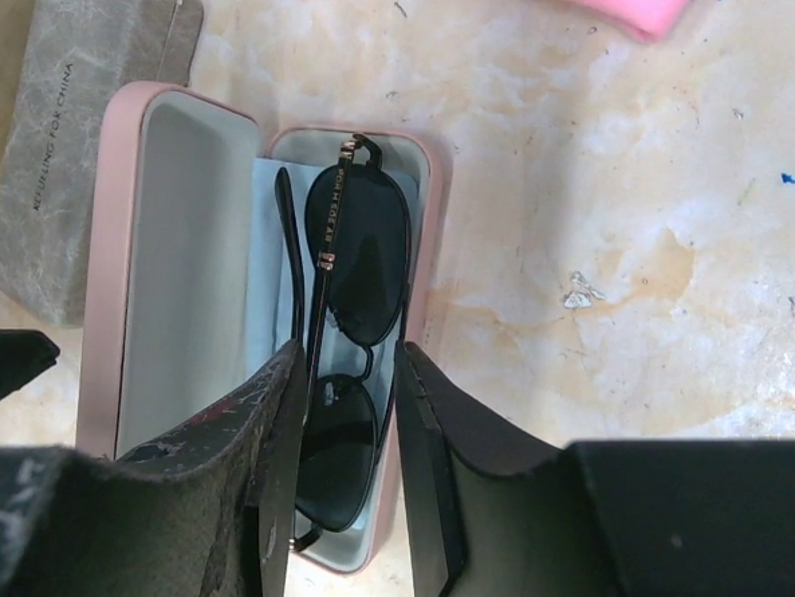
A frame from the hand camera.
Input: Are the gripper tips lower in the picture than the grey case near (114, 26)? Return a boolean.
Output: true
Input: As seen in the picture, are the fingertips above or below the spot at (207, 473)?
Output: above
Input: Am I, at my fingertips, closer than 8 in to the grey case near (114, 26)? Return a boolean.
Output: true
